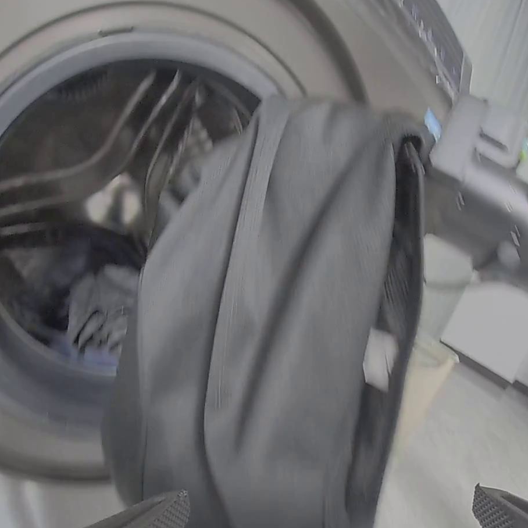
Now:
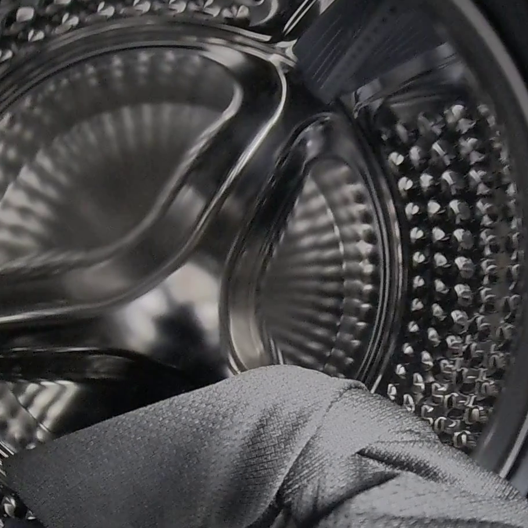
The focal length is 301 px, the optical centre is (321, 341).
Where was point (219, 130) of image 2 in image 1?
[139, 100]
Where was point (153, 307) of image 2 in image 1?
[104, 201]
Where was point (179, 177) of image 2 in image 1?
[118, 129]
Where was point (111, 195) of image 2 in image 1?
[80, 140]
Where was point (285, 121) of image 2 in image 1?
[177, 92]
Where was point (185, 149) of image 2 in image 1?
[120, 112]
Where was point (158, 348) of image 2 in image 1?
[107, 223]
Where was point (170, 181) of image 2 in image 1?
[113, 132]
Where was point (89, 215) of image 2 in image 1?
[68, 152]
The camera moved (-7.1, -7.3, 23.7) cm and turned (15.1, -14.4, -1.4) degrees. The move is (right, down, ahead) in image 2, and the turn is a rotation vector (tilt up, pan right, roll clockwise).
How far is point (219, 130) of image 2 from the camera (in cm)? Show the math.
Same point in image 1: (139, 100)
Lens distortion: too large to triangulate
Estimated depth ≈ 20.9 cm
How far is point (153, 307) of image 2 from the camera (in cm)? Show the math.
Same point in image 1: (104, 201)
Lens distortion: too large to triangulate
Estimated depth ≈ 21.9 cm
